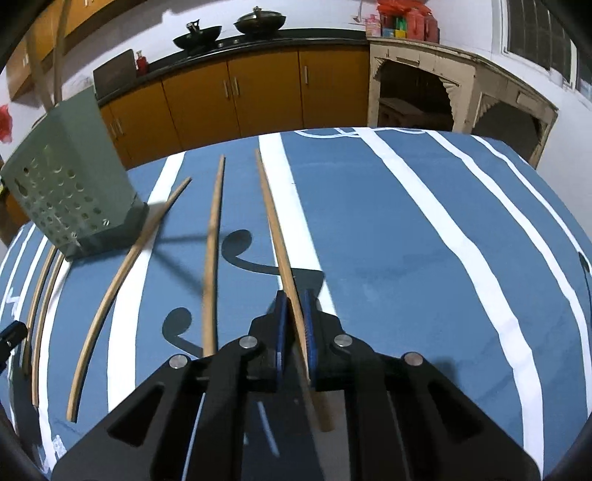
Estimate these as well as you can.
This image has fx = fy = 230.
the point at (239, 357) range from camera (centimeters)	6.9
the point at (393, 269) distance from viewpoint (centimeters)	14.4
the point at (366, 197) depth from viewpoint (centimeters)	19.4
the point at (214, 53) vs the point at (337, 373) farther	point at (214, 53)
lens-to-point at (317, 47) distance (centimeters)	89.7
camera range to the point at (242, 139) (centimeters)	28.5
